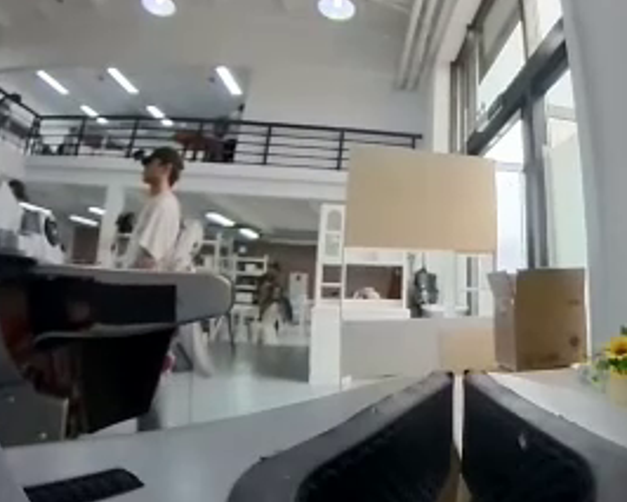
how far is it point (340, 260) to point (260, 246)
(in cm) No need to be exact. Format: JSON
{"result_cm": 236}
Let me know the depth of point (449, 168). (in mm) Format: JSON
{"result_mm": 2055}
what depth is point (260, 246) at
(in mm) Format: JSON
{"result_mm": 5808}
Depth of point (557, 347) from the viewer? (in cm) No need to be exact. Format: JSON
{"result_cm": 118}
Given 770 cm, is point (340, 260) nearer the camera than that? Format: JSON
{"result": true}
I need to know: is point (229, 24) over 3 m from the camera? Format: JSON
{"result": true}
